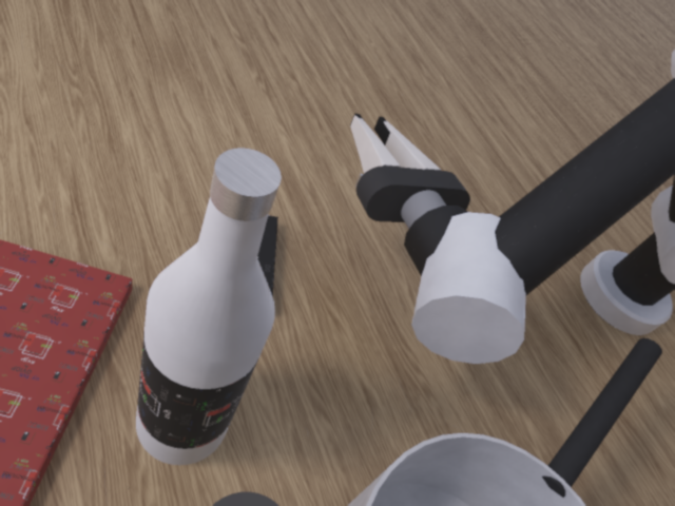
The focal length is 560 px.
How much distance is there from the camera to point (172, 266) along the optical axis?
318mm

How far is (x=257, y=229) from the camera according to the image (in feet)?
0.879

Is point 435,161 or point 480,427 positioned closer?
point 480,427

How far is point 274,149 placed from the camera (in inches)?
28.21

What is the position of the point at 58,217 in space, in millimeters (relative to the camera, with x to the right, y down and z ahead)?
(-278, -35, 558)

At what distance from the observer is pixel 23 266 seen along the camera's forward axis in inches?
19.44

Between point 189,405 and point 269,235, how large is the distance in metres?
0.266

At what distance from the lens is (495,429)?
0.566 metres

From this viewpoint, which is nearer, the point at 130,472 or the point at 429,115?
the point at 130,472

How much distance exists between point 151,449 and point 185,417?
0.298 ft

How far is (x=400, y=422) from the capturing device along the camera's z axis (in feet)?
1.765

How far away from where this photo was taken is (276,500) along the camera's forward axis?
46.1 cm

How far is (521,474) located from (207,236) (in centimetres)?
32.5

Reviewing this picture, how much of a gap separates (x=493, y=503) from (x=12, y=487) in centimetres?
37.7

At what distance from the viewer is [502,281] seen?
429 millimetres

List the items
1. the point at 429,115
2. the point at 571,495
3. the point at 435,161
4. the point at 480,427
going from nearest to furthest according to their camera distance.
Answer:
the point at 571,495
the point at 480,427
the point at 435,161
the point at 429,115

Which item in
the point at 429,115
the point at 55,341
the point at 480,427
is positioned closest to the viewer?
the point at 55,341

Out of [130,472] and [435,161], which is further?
[435,161]

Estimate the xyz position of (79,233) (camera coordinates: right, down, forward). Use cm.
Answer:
(-25.6, -1.9, 55.5)

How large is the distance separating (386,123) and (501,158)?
298 millimetres

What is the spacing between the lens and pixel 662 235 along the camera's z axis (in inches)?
25.00

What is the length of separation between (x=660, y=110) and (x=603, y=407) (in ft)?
0.842

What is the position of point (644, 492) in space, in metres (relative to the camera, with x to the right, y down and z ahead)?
(0.316, 0.247, 0.575)
